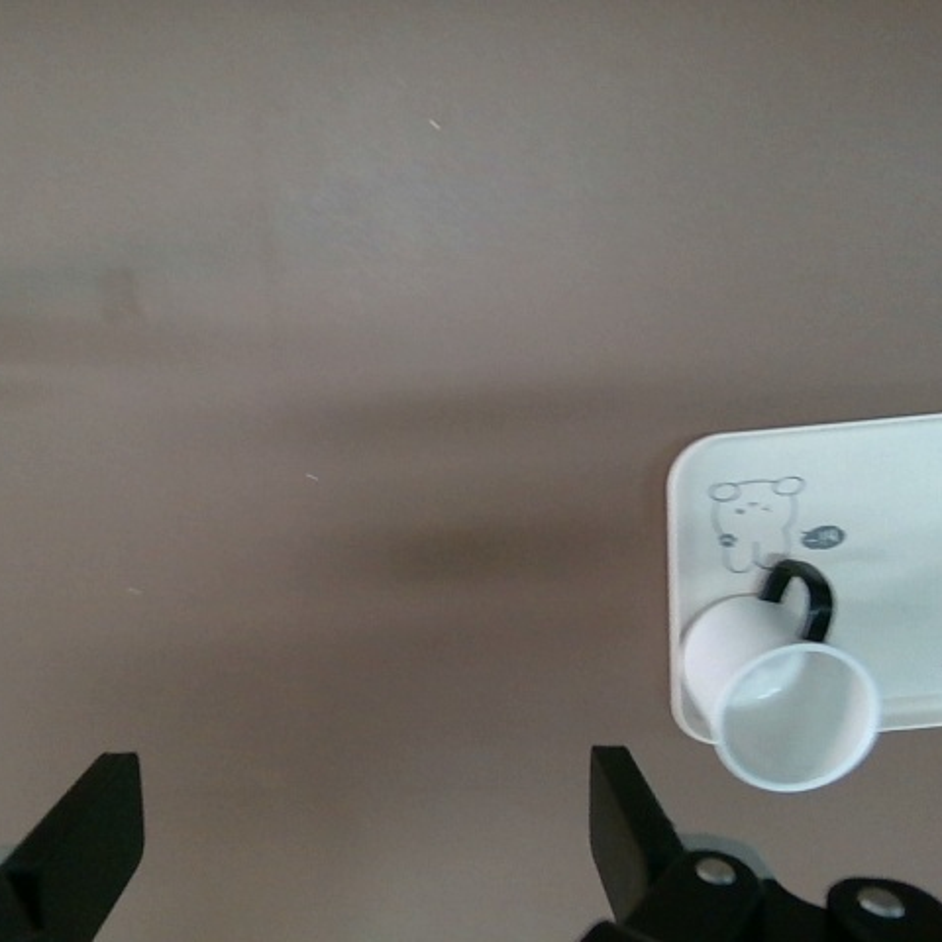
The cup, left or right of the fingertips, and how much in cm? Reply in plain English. 25.3 cm to the right, roughly.
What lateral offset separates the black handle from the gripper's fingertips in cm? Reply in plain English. It's 24.7 cm to the right.
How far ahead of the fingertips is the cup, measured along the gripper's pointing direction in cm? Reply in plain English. It's 32.3 cm.
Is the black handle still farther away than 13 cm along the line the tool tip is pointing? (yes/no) yes
